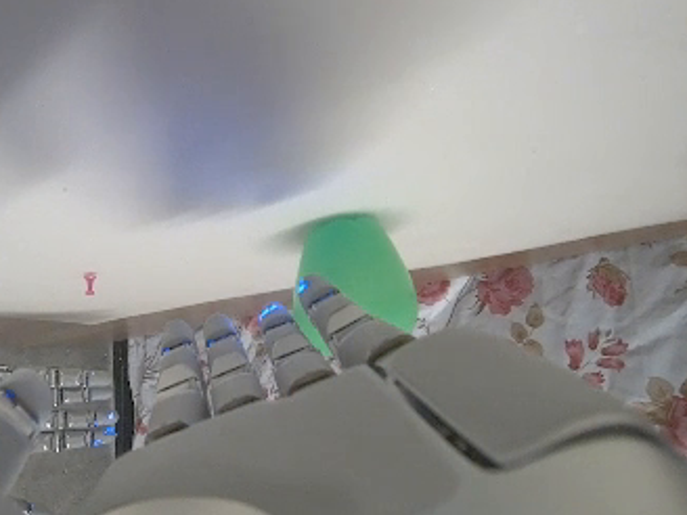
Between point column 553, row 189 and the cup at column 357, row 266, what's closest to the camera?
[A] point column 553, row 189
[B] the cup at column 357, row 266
[B] the cup at column 357, row 266
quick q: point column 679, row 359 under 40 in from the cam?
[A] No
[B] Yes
[B] Yes
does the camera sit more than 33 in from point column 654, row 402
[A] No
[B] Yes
[A] No
